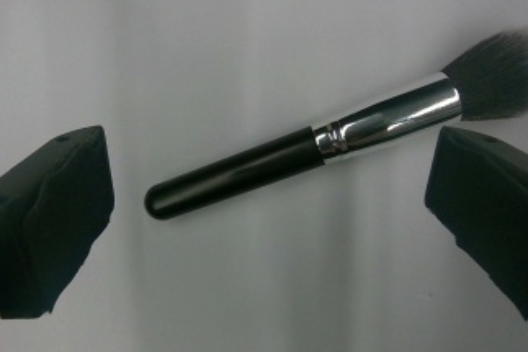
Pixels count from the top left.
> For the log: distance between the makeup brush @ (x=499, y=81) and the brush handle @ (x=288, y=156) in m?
0.077
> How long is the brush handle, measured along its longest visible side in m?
0.077
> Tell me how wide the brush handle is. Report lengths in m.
0.015
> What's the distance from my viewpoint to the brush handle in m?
0.142
